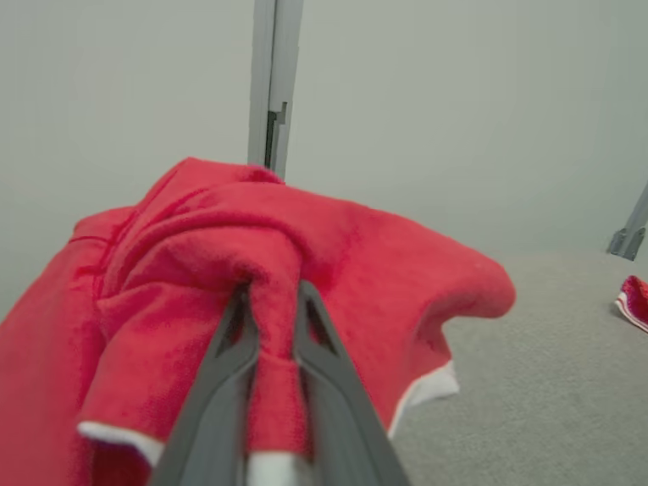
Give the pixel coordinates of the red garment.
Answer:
(218, 278)

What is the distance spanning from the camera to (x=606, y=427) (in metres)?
0.308

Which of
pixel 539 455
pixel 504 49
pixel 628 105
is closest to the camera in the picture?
pixel 539 455

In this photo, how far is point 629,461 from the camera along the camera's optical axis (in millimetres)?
284

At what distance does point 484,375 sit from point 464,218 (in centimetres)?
65.0

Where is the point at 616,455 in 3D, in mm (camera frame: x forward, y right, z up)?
(287, 198, -144)

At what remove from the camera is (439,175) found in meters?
0.861

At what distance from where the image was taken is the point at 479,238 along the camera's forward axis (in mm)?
987

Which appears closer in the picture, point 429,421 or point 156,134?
point 429,421

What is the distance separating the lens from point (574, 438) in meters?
0.295

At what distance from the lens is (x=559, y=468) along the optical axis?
27.0 centimetres

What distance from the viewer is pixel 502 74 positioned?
31.76 inches

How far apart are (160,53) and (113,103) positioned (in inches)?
3.85

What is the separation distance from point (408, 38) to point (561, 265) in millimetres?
425

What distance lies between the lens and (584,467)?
27.3cm

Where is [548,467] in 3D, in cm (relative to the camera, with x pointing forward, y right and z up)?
(26.9, 14.3, -14.4)

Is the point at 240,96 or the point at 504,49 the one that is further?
the point at 504,49

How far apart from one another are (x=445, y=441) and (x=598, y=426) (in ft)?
0.400
